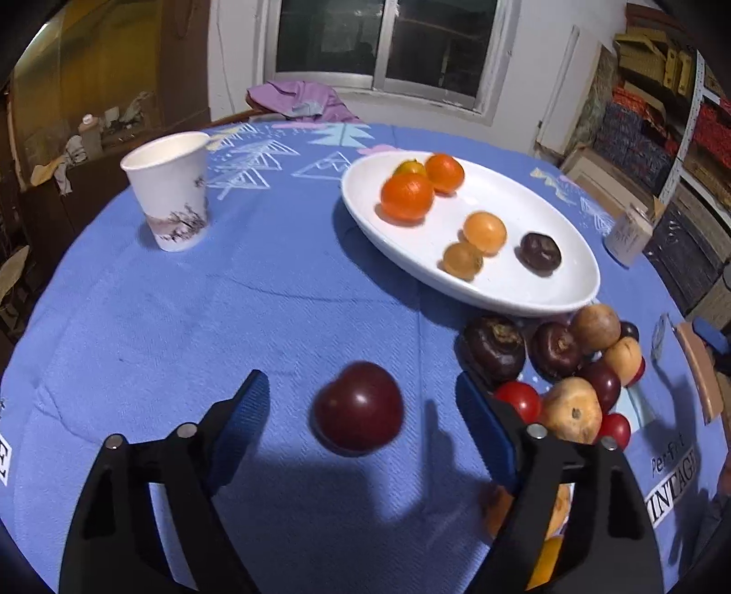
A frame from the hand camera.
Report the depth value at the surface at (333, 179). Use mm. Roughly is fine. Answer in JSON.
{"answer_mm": 297}
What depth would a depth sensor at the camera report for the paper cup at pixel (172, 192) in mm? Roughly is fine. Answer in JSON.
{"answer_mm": 157}
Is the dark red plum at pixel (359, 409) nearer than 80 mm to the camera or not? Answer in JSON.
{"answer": false}
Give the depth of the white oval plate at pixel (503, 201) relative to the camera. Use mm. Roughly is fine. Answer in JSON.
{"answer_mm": 301}
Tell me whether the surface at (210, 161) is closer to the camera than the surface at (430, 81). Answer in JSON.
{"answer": true}
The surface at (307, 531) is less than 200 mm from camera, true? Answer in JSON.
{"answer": true}
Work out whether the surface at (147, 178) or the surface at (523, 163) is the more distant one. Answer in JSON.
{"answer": "surface at (523, 163)"}
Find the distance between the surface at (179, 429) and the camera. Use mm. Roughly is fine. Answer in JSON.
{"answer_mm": 65}
